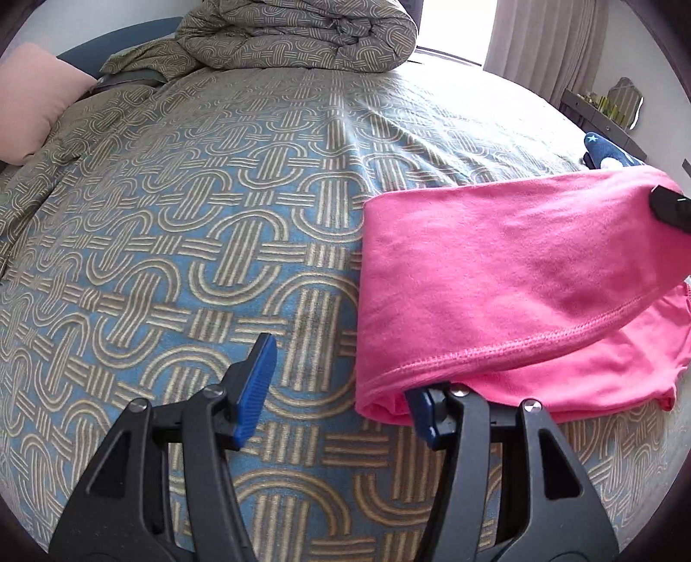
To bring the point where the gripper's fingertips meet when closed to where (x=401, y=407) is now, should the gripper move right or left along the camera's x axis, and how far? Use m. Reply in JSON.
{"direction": "right", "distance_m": 0.027}

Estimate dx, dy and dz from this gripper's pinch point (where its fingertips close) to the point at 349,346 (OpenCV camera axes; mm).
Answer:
(8, 5, 11)

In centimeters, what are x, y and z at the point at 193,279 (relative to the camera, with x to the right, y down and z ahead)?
(-9.5, 0.4, 16.0)

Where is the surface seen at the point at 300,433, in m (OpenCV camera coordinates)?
(-0.016, 0.077, 0.111)

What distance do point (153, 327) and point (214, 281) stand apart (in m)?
0.05

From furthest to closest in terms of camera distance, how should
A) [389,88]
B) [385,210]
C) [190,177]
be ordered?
[389,88]
[190,177]
[385,210]

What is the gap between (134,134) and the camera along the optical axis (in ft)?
1.01

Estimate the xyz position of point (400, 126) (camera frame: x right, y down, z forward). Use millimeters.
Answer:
(89, -199, 315)

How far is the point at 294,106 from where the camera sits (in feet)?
1.11

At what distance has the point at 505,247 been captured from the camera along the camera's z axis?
10.7 centimetres

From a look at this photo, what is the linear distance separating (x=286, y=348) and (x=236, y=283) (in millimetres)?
55

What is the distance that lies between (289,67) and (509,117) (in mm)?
542

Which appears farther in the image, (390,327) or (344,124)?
(344,124)

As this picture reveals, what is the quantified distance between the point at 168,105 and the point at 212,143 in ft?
0.83

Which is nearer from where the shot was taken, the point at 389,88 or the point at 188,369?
the point at 188,369

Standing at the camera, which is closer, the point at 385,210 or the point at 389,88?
the point at 385,210

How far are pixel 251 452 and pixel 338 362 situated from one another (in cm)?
6.7

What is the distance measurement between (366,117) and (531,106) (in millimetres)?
792

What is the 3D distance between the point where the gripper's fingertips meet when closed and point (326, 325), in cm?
1.9

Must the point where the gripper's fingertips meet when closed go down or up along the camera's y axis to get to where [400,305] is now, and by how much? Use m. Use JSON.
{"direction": "up", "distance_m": 0.021}

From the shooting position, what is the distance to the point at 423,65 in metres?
0.70

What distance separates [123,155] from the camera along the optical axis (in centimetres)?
27.3

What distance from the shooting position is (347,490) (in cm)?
9.4

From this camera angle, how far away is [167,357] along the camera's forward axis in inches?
5.01

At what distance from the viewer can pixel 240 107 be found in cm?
34.0

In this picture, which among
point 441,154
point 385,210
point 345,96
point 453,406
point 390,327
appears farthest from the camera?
point 345,96

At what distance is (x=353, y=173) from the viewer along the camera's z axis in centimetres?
23.5
